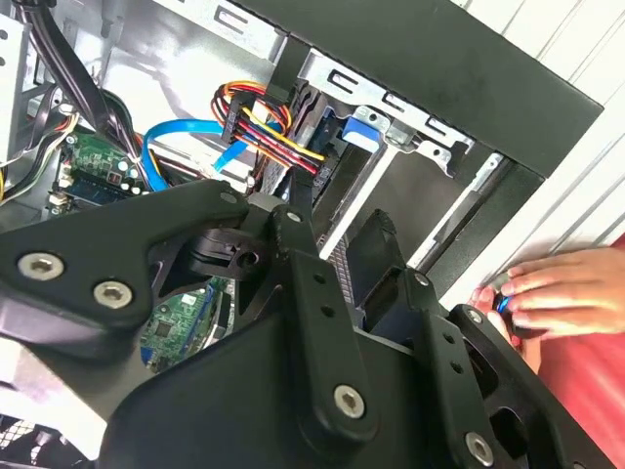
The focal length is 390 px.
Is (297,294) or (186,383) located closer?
(186,383)

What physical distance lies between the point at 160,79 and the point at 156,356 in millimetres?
305

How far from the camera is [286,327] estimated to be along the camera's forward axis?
0.080 m

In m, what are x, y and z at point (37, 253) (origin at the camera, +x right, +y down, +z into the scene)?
(-0.046, 0.004, 0.064)

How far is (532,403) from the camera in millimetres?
89

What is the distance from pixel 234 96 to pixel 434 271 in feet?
0.425

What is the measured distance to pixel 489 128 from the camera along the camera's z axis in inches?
6.37

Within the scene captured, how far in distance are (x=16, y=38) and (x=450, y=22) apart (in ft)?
0.529

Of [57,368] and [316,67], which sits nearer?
[57,368]

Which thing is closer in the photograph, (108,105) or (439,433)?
(439,433)

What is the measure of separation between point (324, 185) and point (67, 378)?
148mm

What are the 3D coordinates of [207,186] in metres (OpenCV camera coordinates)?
(-0.029, -0.013, 0.109)

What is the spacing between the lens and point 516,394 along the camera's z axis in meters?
0.093

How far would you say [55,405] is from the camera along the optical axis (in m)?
0.062

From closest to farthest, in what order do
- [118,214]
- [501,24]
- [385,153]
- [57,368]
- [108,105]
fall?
[57,368]
[118,214]
[385,153]
[108,105]
[501,24]

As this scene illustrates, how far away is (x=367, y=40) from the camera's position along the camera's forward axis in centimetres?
14.3

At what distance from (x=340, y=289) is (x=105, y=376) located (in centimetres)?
4.9

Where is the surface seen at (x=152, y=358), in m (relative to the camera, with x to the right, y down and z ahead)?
(-0.182, 0.144, 0.444)

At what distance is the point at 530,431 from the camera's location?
0.085m

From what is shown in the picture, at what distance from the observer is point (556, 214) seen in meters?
0.398

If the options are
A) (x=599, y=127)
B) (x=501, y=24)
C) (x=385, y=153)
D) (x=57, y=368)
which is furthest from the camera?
(x=599, y=127)

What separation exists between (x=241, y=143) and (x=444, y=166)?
0.456 feet

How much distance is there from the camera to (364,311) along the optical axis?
12.6 cm
